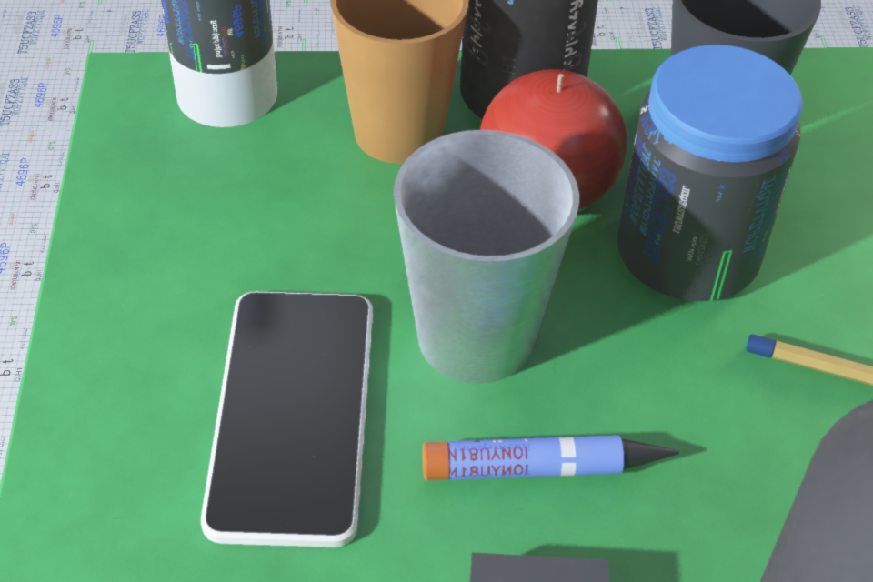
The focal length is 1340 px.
Checking: how far is the cup at 398,71 from my camera right now?
0.71m
Which is closest to the camera between point 140,145 and the jar at 708,171?
The jar at 708,171
Give me the depth of the marker at 536,456.
0.62m
Estimate the camera's range to point 619,186.
0.76m
How much distance separates the camera from point 316,476?
0.62m
